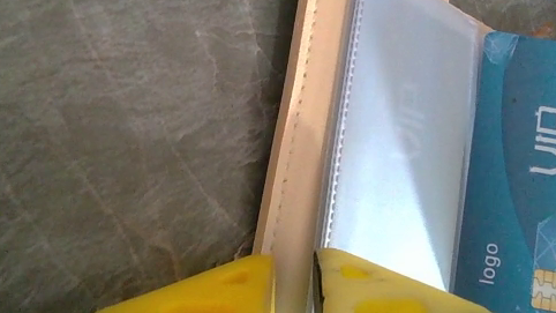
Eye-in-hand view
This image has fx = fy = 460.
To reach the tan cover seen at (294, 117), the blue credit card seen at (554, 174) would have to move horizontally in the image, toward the left.
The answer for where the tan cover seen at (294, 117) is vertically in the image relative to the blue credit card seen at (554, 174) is up.
